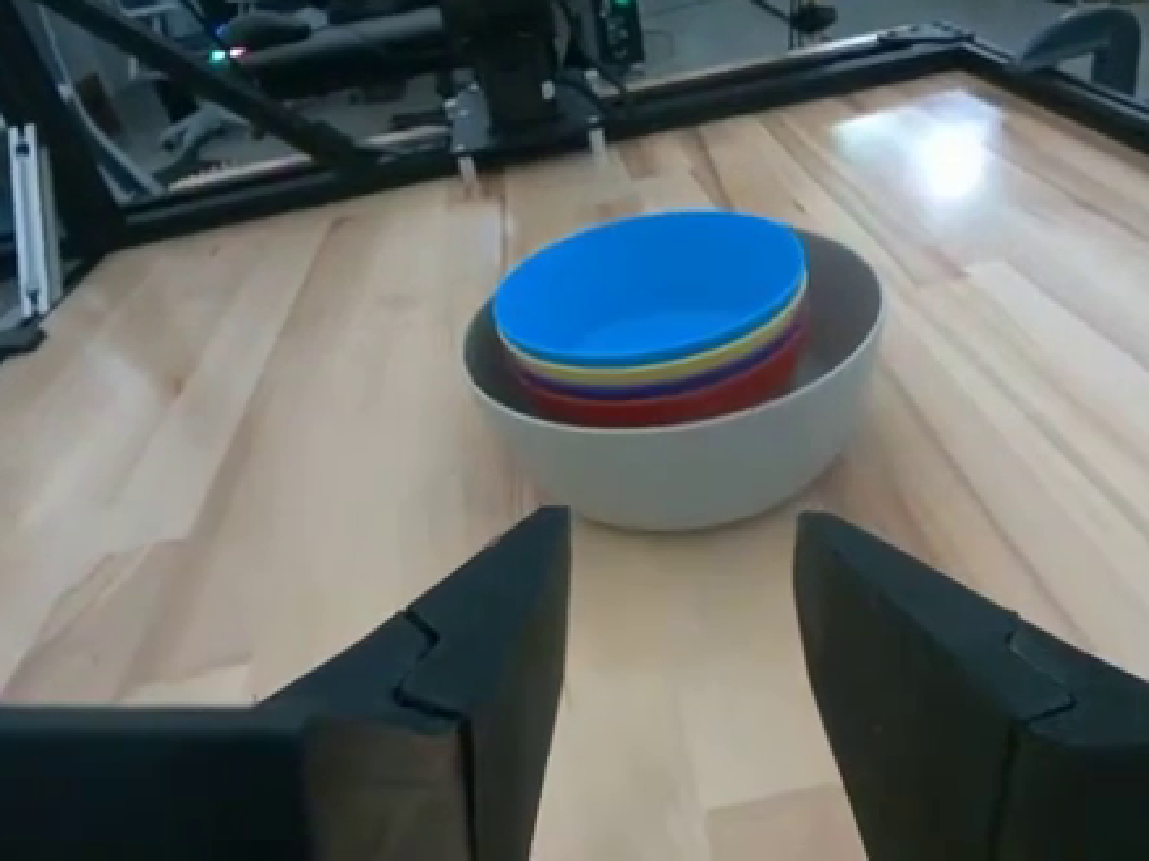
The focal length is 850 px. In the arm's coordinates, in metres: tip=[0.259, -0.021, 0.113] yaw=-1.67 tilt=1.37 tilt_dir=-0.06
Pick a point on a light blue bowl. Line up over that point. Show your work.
Light blue bowl: at (658, 286)
Going straight down, the gripper lands: below the picture
Error right in the picture ≈ -0.009 m
Error up in the picture ≈ 0.256 m
Picture right, in the arm's axes = (cos(yaw), sin(yaw)) = (cos(-1.67), sin(-1.67)) = (-0.099, -0.995)
Picture up, in the arm's axes = (-sin(yaw), cos(yaw)) = (0.995, -0.099)
Move = error right × picture right + error up × picture up = -0.009 × (-0.099, -0.995) + 0.256 × (0.995, -0.099) = (0.256, -0.016) m
Goal = tip + move = (0.259, -0.021) + (0.256, -0.016) = (0.515, -0.037) m
Length of the move = √(0.256² + (-0.016)²) = 0.256 m
Lined up before the move (within 0.02 m)? 0.256 ≥ 0.02, so no
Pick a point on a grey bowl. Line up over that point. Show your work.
Grey bowl: at (679, 443)
Going straight down, the gripper lands: below the picture
Error right in the picture ≈ -0.007 m
Error up in the picture ≈ 0.129 m
Picture right, in the arm's axes = (cos(yaw), sin(yaw)) = (cos(-1.67), sin(-1.67)) = (-0.099, -0.995)
Picture up, in the arm's axes = (-sin(yaw), cos(yaw)) = (0.995, -0.099)
Move = error right × picture right + error up × picture up = -0.007 × (-0.099, -0.995) + 0.129 × (0.995, -0.099) = (0.129, -0.006) m
Goal = tip + move = (0.259, -0.021) + (0.129, -0.006) = (0.388, -0.027) m
Length of the move = √(0.129² + (-0.006)²) = 0.129 m
Lined up before the move (within 0.02 m)? 0.129 ≥ 0.02, so no
